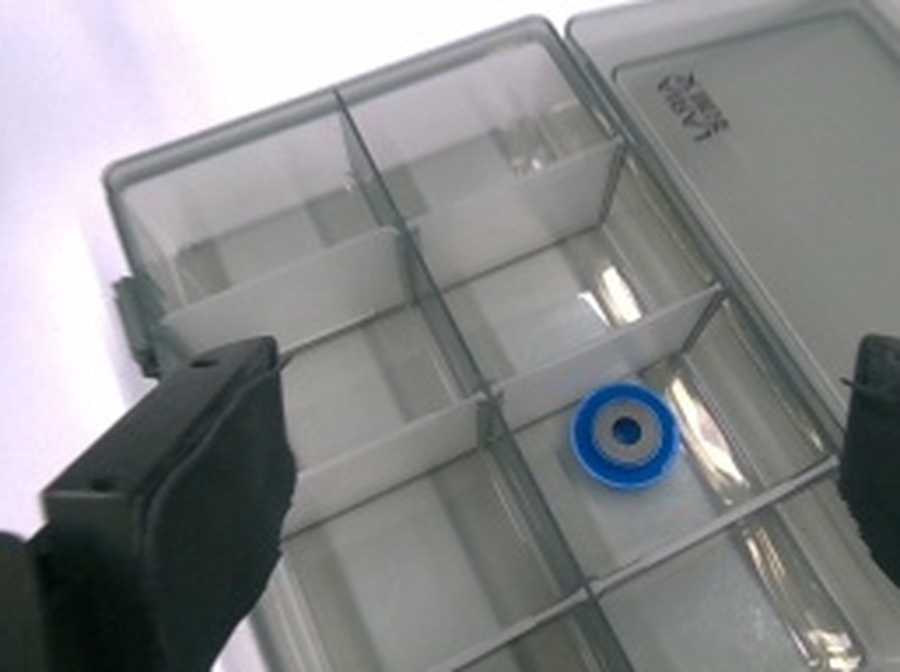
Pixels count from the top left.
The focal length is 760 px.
Quick one: is the blue spool @ (625, 428) under 4 cm wide? (yes/no) -> yes
